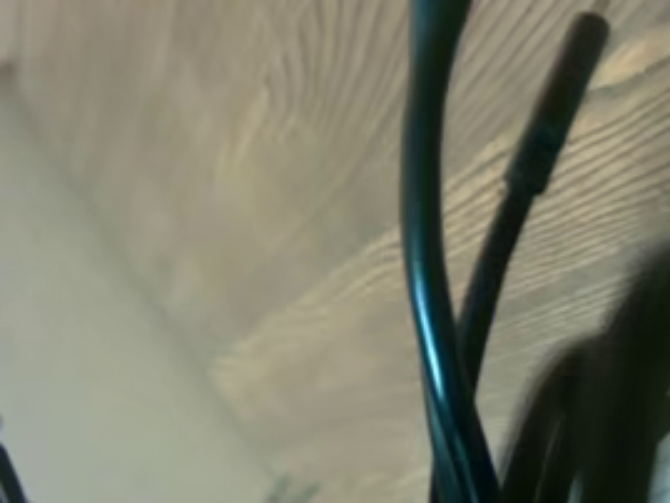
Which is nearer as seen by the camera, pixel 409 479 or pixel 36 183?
pixel 409 479

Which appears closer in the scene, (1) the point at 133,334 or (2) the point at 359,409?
(2) the point at 359,409

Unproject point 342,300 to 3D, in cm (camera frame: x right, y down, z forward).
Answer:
(0.8, 3.5, 58.9)

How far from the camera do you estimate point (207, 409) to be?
0.957 m

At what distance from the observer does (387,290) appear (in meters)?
0.531

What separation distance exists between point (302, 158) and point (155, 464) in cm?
51.3

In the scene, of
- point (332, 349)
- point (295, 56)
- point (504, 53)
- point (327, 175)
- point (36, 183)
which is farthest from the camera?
point (36, 183)

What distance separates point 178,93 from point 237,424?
445 millimetres

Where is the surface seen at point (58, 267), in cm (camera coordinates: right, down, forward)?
(-29.3, 1.8, 94.2)

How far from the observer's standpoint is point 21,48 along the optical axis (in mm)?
893

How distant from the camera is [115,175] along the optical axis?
0.854 meters

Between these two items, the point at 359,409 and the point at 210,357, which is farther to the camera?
the point at 210,357

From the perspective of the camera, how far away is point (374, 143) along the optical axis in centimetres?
46.3

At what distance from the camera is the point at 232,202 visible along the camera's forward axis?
0.657 metres

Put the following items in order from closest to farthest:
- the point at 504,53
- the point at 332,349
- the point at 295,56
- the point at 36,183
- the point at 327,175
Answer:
the point at 504,53
the point at 295,56
the point at 327,175
the point at 332,349
the point at 36,183

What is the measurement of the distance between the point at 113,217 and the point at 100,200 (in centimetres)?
2.6

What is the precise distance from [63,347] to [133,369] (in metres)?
0.074

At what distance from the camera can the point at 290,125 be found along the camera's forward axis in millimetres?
530

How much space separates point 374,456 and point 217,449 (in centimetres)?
31.8

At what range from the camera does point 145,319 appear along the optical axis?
3.142ft

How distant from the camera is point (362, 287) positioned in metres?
0.557

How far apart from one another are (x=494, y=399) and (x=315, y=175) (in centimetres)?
18.4

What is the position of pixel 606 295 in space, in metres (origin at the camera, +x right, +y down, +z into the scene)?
(0.128, 0.021, 0.367)
